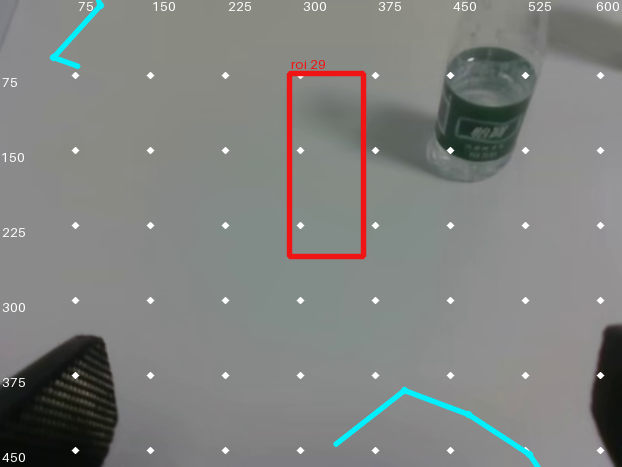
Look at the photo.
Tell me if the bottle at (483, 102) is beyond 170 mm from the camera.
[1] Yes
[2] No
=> 1
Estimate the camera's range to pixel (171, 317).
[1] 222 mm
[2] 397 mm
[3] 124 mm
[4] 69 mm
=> 2
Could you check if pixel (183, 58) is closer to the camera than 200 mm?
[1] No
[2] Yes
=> 1
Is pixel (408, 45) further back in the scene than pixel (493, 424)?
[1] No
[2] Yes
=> 2
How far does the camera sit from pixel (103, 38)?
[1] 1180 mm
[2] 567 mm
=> 2
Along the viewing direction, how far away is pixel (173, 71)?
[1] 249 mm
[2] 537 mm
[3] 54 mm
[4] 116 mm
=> 2
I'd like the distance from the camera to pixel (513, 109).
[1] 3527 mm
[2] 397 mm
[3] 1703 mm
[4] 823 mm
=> 2
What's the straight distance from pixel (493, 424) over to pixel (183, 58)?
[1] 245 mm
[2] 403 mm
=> 2
